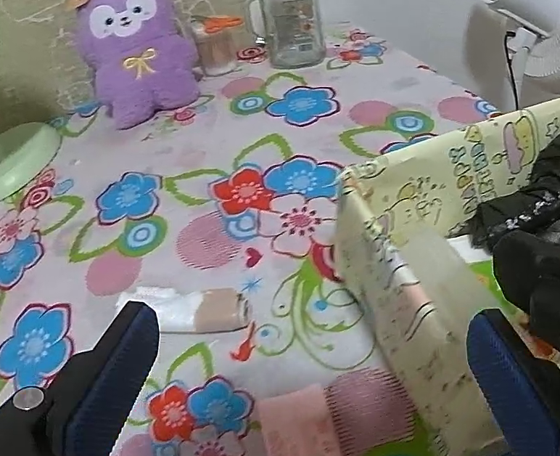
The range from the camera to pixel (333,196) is 0.38 m.
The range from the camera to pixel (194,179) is 0.43 m.
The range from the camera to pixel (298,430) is 0.23 m.
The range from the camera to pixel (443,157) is 0.25 m.
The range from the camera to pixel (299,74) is 0.56 m.
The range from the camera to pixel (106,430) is 0.09 m.
